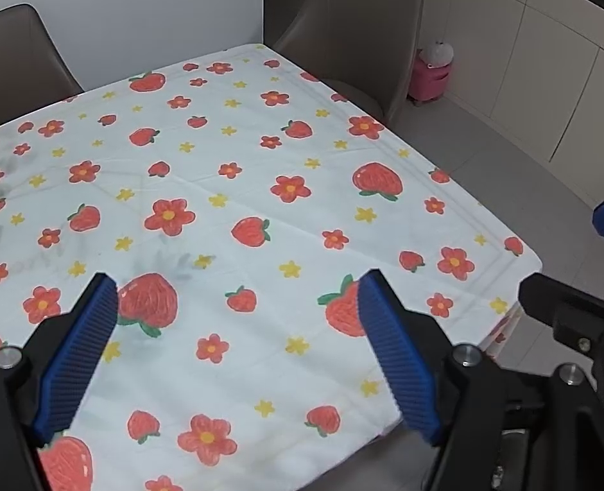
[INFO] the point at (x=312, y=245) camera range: 19.9 inches
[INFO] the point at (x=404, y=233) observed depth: 21.0 inches
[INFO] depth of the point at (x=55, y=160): 21.7 inches
